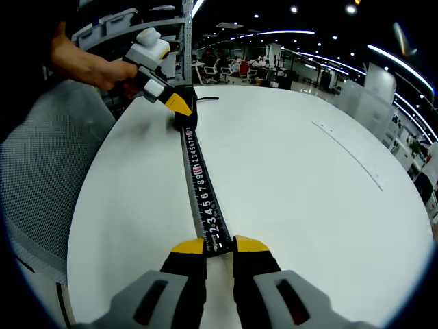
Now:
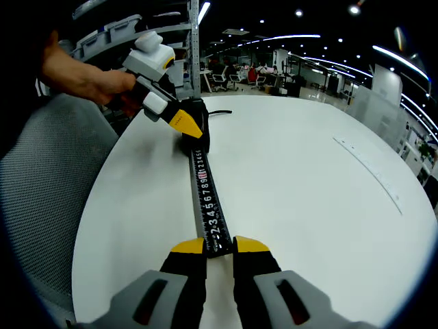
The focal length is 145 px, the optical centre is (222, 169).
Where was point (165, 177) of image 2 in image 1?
[159, 148]
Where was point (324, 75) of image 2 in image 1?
[317, 71]
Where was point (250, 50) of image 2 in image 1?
[243, 44]
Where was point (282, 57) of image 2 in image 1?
[275, 52]
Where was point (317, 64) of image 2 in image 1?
[311, 59]
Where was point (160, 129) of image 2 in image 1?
[155, 112]
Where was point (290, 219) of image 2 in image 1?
[264, 178]
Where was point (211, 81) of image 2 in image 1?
[203, 74]
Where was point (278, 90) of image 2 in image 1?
[269, 84]
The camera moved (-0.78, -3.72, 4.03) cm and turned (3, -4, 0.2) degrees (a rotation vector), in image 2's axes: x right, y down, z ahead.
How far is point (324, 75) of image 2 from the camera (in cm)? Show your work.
Same point in image 1: (317, 71)
Lens distortion: too large to triangulate
Depth ≈ 371.8 cm
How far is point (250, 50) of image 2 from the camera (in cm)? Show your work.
Same point in image 1: (243, 44)
Lens distortion: too large to triangulate
Depth ≈ 425.5 cm
